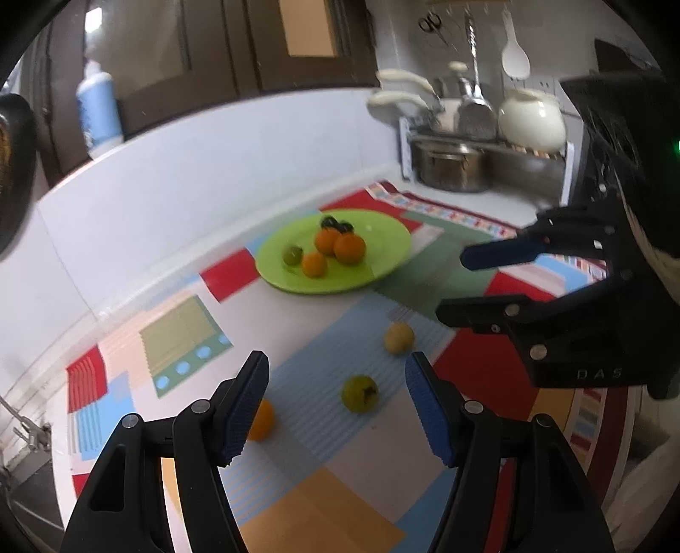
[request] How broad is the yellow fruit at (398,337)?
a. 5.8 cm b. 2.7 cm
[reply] b
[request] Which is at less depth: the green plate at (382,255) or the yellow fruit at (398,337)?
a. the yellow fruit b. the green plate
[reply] a
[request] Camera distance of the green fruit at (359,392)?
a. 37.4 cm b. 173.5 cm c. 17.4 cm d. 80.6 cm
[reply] c
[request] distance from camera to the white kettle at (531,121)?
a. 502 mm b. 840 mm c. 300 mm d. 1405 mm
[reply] c
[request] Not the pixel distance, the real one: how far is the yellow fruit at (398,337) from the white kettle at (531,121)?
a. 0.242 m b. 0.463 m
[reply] b
